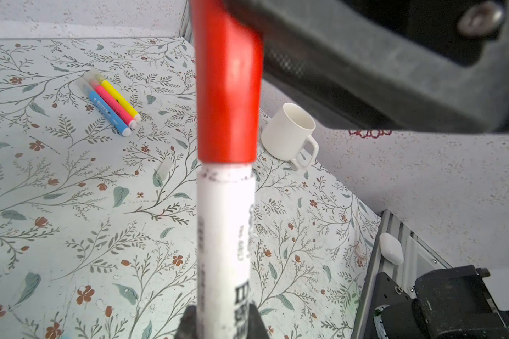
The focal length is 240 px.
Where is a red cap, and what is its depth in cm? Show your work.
Position in the image: (230, 49)
Edge pixels: (196, 68), (262, 65)
Apparent size = √((262 − 196)² + (68 − 65)²) = 66 px
Actual size ≈ 1.5 cm
Distance from the camera = focal length × actual size ÷ apparent size = 240 × 1.5 ÷ 66 = 5.5 cm
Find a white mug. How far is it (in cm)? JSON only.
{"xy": [291, 125], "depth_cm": 47.3}
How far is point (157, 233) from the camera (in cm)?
31.8
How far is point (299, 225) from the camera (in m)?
0.437
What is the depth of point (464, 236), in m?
0.520
